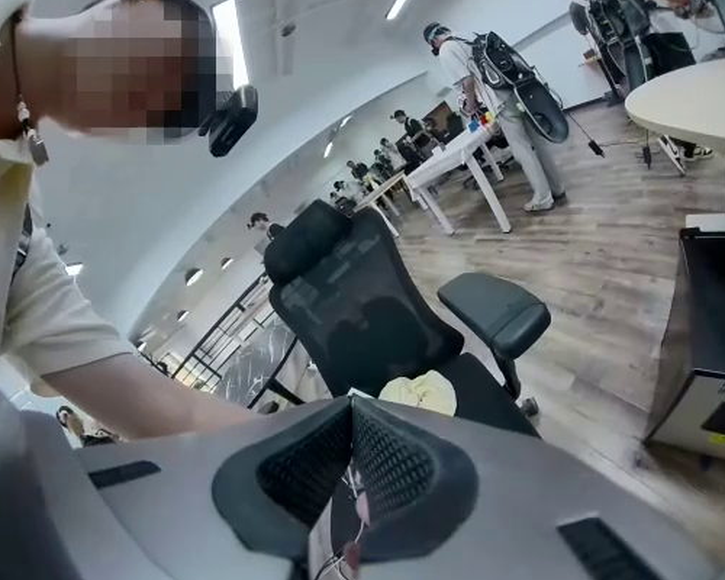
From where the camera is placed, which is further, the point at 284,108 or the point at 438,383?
the point at 284,108

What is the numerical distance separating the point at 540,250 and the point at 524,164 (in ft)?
2.43

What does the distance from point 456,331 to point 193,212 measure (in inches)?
177.85

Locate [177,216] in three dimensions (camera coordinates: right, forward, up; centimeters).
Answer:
(-340.1, 311.3, 135.9)

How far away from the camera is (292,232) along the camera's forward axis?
2.559 ft

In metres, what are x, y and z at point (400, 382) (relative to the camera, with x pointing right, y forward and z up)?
(0.134, 0.714, -0.316)

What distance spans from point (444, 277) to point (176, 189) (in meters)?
4.62

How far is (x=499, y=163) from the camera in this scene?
300.3cm

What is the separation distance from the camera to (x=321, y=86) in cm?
337.5

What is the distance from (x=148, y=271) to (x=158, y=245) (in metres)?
0.58

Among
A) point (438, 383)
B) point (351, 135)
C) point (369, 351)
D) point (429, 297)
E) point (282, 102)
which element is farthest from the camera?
point (351, 135)

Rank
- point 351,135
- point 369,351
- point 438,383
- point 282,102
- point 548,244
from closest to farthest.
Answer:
1. point 438,383
2. point 369,351
3. point 548,244
4. point 282,102
5. point 351,135

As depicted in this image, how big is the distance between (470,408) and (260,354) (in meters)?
1.03

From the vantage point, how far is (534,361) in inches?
36.91

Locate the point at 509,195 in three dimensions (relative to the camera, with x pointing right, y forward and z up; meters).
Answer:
(1.808, 2.265, 1.146)

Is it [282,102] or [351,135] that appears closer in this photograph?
[282,102]

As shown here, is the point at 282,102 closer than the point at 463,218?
No

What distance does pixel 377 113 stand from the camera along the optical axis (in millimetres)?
4711

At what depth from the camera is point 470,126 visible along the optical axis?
179.9cm

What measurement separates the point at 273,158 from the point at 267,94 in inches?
54.08

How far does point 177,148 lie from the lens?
2.75 meters

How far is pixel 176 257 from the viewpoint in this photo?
328.2cm

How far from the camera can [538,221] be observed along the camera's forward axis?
1589 millimetres
